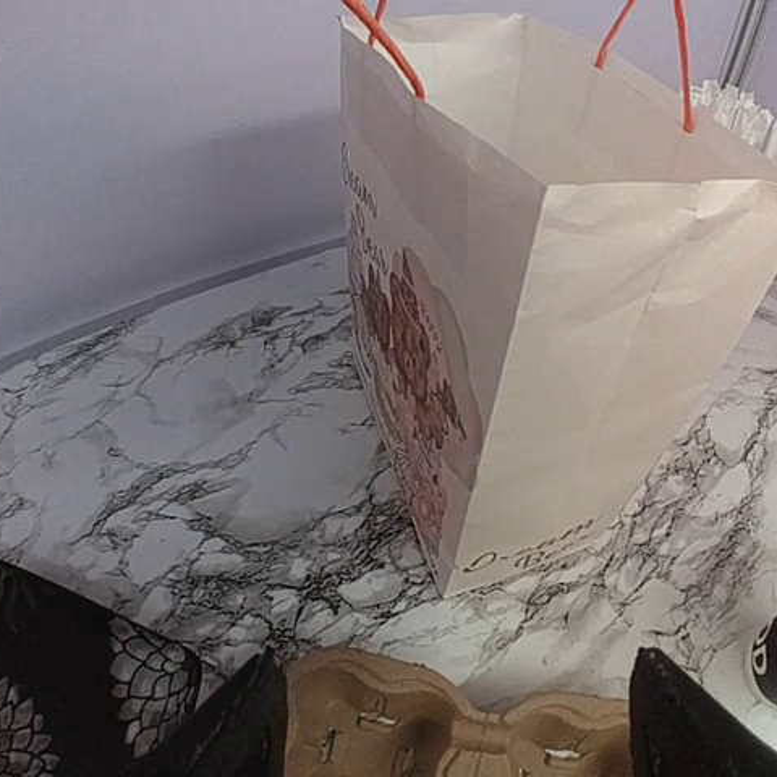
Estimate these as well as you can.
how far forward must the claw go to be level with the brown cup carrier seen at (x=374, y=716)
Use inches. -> Looks like 4.2 inches.
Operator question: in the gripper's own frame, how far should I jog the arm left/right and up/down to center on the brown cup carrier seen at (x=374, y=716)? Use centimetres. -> It's 4.4 centimetres left and 18.1 centimetres down.
